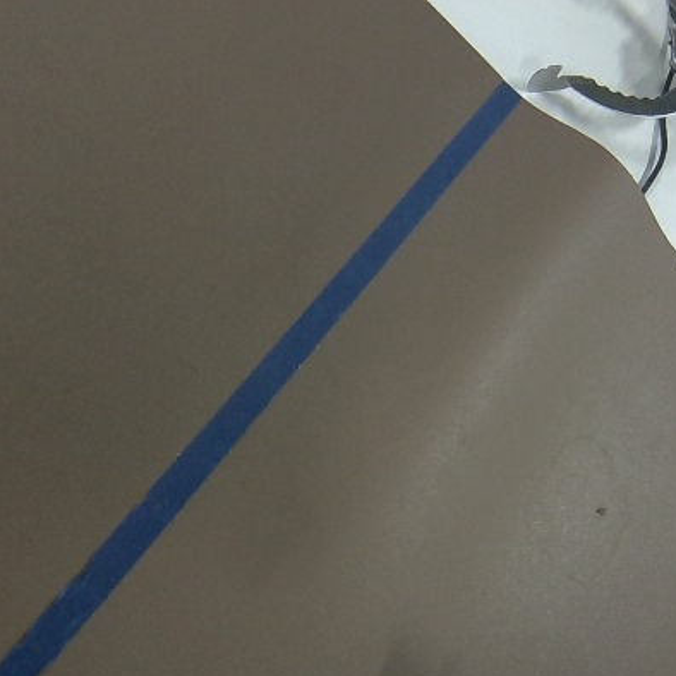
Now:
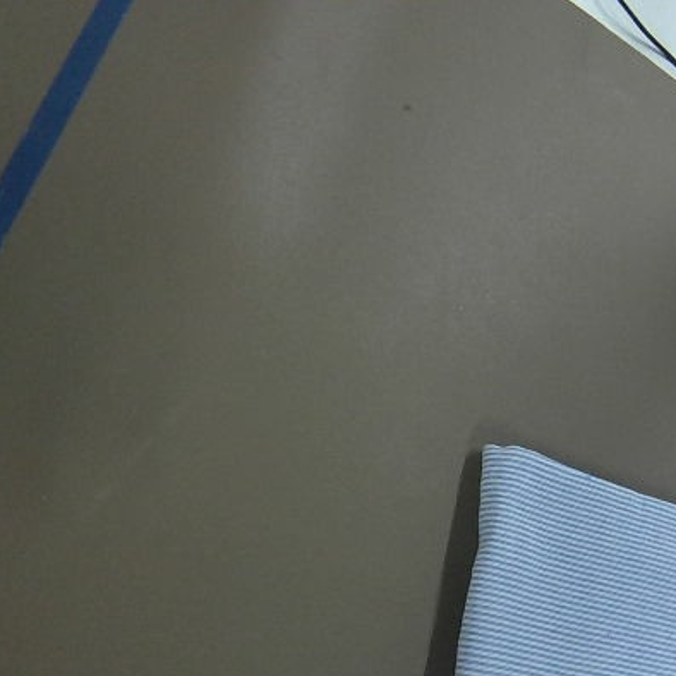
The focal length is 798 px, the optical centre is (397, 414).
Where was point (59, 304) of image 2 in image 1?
out of view
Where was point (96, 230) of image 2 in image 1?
[185, 639]
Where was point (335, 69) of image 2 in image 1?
[524, 452]
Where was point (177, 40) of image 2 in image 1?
[351, 399]
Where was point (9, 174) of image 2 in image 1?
[102, 552]
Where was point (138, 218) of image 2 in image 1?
[240, 627]
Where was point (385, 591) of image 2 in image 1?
out of view
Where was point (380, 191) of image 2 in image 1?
[542, 615]
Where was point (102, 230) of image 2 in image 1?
[191, 639]
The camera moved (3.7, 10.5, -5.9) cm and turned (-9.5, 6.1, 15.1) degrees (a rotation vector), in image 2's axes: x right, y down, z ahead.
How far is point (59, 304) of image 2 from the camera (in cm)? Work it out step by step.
In image 1: out of view, so can't triangulate
Depth by eye: about 26.6 cm
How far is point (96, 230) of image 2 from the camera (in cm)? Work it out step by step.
In image 1: (185, 639)
Lens distortion: small
With the camera's turn undone = (185, 639) rotated by (9.5, -6.1, -15.1) degrees = (151, 565)
Disparity in y = 565 - 230 = 335 px
Pixels from centre = 565 - 414 = 151 px
Depth = (focal length * move down - pixels from centre * move ahead) / disparity = (798 * 10.5 - 151 * (-5.9)) / 335 = (8379 - (-890.9)) / 335 = 9269.9 / 335 = 27.7 cm
